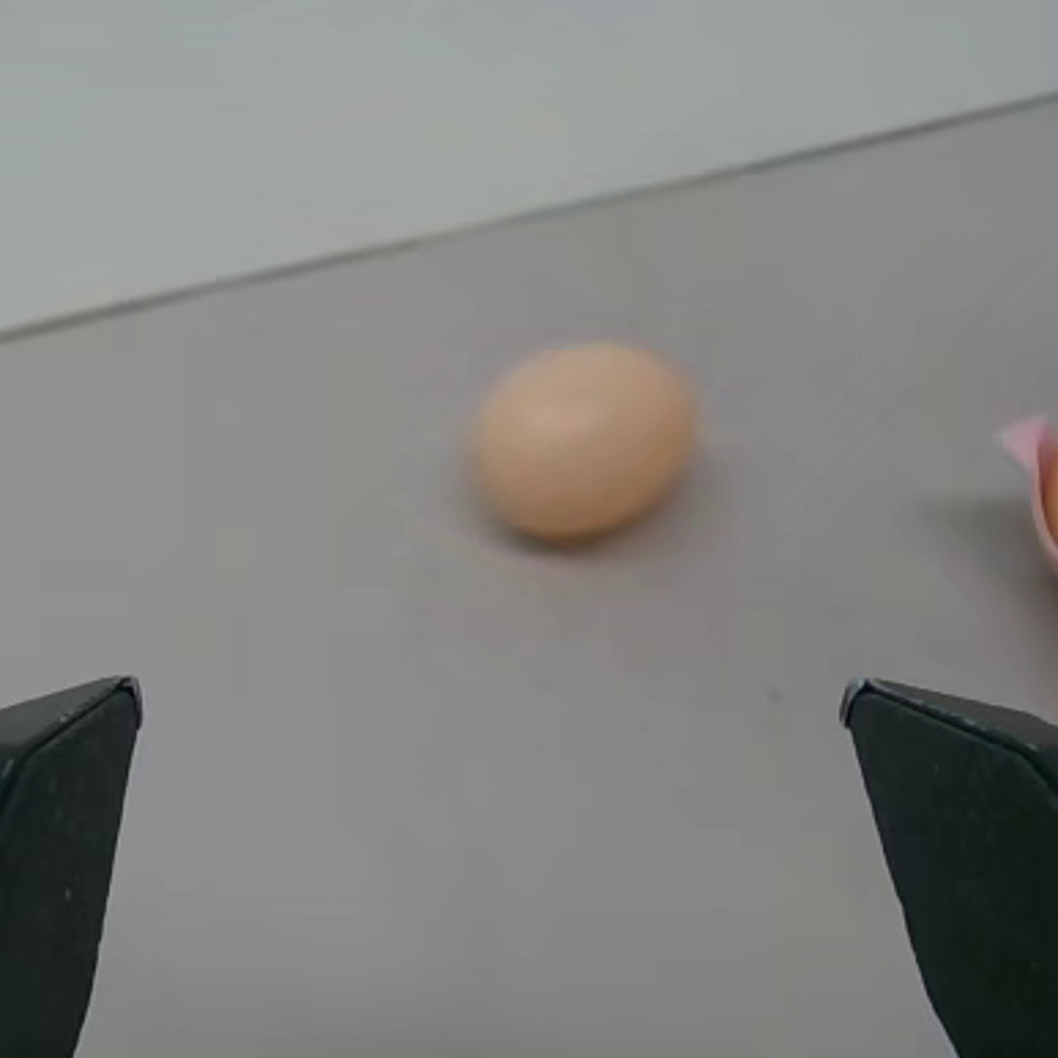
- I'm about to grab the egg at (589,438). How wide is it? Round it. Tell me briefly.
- The estimated width of the egg at (589,438) is 4 cm.
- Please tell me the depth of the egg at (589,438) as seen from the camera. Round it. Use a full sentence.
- The distance from the camera to the egg at (589,438) comes out to 21 cm.
